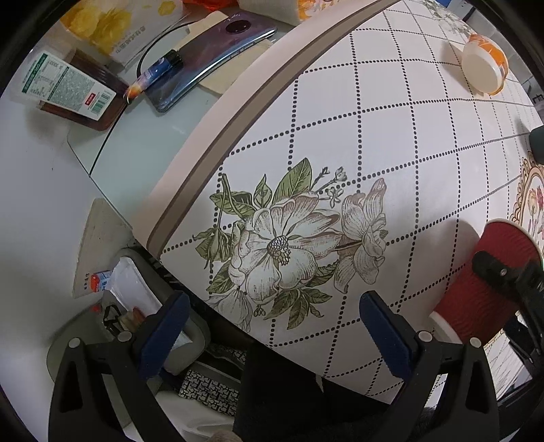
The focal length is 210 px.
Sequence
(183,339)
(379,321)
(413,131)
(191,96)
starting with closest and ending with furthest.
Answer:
(379,321) → (413,131) → (191,96) → (183,339)

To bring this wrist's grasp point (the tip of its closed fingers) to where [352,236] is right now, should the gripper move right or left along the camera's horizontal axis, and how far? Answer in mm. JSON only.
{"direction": "right", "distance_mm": 63}

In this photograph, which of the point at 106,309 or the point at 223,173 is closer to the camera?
the point at 223,173

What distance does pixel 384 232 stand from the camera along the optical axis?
0.515 feet

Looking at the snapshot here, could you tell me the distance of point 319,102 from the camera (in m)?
0.15

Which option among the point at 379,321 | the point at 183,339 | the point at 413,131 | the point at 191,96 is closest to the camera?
the point at 379,321

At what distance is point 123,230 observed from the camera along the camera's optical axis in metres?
0.51

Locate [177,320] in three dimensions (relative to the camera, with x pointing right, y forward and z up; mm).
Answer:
(-50, 95, -47)

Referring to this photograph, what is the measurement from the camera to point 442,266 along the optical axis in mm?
151

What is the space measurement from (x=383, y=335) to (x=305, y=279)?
0.09 meters

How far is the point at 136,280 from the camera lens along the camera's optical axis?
47.4cm

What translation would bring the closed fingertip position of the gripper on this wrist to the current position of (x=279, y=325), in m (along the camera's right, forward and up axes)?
(0.005, 0.039, -0.047)

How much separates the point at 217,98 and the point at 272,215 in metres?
0.13

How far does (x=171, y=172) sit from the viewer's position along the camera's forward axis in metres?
0.17

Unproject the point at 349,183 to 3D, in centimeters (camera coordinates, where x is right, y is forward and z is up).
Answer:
(6.1, 15.8, 3.8)

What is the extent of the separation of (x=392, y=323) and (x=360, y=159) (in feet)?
0.42

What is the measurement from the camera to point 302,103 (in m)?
0.16

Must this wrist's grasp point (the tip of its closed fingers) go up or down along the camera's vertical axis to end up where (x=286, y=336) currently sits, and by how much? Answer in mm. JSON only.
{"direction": "down", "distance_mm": 59}

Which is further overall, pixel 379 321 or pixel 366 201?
pixel 366 201

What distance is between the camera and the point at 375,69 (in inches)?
5.69

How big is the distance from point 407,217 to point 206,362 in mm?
683

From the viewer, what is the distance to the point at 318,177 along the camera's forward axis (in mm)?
159

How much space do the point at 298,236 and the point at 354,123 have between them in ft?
0.36

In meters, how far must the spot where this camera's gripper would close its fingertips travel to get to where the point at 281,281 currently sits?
0.04

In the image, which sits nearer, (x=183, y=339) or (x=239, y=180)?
(x=239, y=180)

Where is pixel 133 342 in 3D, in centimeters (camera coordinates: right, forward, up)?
(-5.6, 6.1, -4.5)

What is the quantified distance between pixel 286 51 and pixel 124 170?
215 mm
